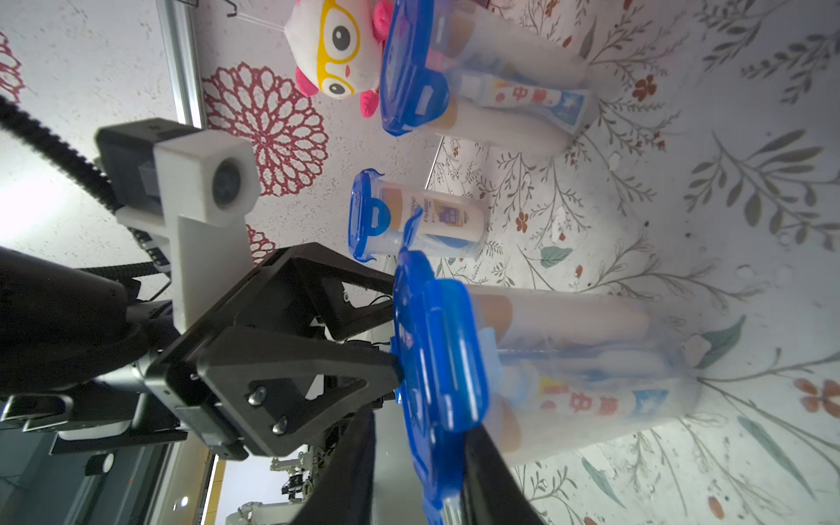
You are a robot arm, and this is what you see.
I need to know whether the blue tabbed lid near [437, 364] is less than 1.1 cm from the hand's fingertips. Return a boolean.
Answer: False
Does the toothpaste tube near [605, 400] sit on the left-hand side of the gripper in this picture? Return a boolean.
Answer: False
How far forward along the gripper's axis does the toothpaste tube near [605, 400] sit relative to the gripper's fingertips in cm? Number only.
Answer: 2.8
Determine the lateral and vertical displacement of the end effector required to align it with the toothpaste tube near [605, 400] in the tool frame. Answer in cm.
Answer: 8.2 to the right, 2.3 down
